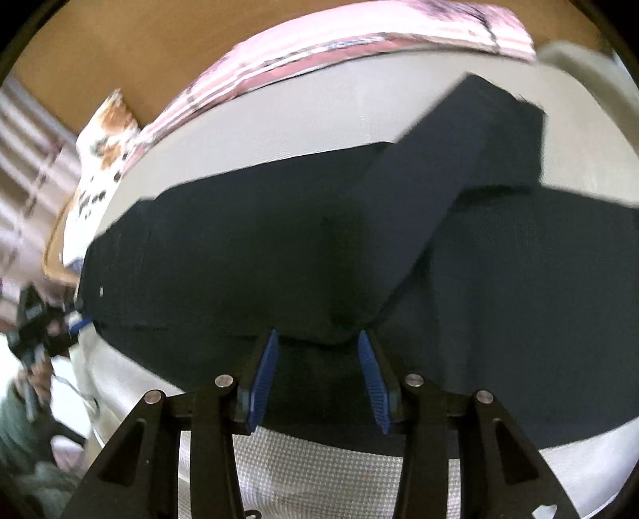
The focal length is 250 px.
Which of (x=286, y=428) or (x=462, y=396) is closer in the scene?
(x=462, y=396)

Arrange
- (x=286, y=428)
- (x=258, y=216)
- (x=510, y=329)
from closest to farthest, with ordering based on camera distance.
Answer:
(x=510, y=329) → (x=286, y=428) → (x=258, y=216)

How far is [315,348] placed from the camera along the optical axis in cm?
14.8

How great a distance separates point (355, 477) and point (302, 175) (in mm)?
235

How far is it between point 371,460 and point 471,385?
0.071 meters

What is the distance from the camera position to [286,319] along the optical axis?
162mm

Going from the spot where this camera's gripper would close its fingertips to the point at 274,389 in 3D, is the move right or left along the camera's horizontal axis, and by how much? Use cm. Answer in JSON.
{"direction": "left", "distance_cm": 3.0}

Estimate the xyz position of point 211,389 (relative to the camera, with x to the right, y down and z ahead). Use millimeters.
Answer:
(-36, 40, 70)

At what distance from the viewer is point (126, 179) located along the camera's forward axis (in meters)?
0.524

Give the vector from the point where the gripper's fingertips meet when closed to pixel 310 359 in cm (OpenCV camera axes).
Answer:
(-0.6, 1.8, 1.7)

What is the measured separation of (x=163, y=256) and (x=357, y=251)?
0.739 ft

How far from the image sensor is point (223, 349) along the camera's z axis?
0.567ft

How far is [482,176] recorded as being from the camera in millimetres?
143

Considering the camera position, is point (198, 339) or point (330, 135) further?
point (330, 135)

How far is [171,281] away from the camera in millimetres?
225

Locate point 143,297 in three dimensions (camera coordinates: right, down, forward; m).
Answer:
(-0.208, 0.031, 0.238)

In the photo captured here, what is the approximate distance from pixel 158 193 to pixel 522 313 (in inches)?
19.23

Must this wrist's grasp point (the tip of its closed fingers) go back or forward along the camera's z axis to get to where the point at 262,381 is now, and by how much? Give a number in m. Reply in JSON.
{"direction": "back", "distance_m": 0.048}

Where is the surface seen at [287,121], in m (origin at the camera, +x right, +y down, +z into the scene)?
(-0.039, -0.191, 0.271)

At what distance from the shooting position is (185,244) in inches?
9.29

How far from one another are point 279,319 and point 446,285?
0.110m

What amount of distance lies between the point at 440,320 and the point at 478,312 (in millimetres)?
25

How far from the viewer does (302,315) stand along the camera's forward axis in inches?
6.25

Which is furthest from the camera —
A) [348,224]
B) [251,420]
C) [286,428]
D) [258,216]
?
[258,216]

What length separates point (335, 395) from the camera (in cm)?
13.3

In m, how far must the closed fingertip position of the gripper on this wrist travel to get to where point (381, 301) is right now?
0.043

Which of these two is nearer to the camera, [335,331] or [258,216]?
[335,331]
